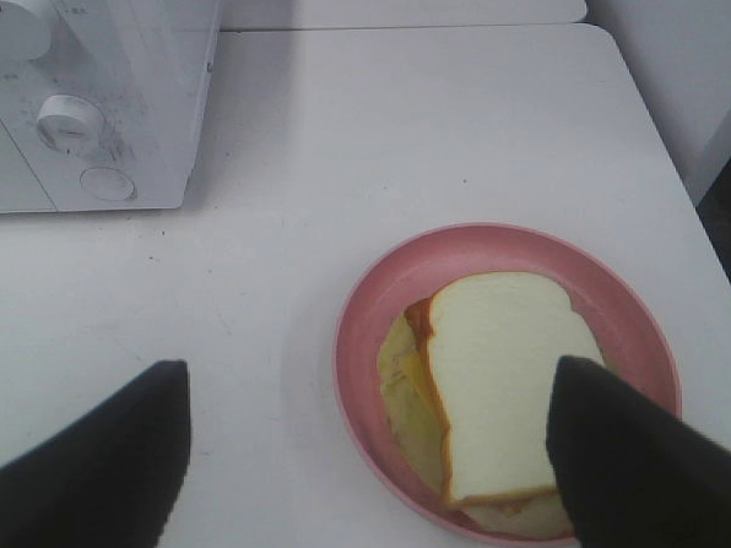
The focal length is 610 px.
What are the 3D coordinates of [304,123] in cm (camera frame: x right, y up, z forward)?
(-5.3, 13.3, 53.2)

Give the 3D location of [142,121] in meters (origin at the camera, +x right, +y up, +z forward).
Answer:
(-0.141, 0.096, 0.386)

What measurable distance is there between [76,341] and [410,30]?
0.423m

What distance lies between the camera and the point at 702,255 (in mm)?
455

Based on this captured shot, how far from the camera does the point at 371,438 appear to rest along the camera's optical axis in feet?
1.199

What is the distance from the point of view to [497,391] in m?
0.347

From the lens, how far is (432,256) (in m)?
0.434

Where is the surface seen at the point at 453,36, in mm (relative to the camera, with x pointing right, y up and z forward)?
(88, 238, 603)

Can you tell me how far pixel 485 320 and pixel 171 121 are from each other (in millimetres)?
255

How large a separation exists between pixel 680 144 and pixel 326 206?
316 mm

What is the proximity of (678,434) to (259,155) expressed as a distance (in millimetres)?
458

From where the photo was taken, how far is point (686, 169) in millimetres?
526

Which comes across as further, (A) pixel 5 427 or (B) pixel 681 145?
(B) pixel 681 145

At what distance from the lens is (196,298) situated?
431mm

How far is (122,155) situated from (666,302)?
1.265 ft

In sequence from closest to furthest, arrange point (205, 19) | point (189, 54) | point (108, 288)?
1. point (108, 288)
2. point (189, 54)
3. point (205, 19)

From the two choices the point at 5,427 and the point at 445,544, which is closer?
the point at 445,544

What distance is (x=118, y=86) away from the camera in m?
0.362

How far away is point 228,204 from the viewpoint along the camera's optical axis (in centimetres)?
48.0

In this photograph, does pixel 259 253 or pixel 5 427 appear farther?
pixel 259 253

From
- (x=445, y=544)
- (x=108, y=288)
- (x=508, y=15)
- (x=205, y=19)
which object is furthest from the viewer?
(x=508, y=15)

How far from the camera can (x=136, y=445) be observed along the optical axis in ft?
0.312
